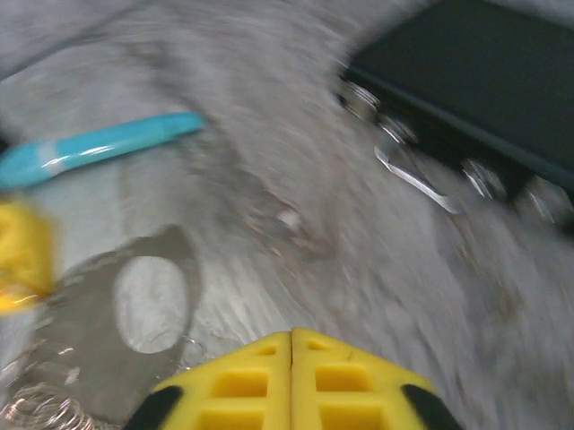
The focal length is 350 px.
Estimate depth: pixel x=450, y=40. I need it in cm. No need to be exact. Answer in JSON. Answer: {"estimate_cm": 37}
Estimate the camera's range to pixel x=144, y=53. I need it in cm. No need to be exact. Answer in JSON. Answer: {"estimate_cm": 54}
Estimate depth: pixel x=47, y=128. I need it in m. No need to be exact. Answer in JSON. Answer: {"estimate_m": 0.47}
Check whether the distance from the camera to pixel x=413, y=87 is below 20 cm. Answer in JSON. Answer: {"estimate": false}
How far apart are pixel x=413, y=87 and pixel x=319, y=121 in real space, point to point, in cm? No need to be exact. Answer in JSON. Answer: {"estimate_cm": 12}
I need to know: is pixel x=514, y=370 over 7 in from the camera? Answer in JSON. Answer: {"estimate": true}
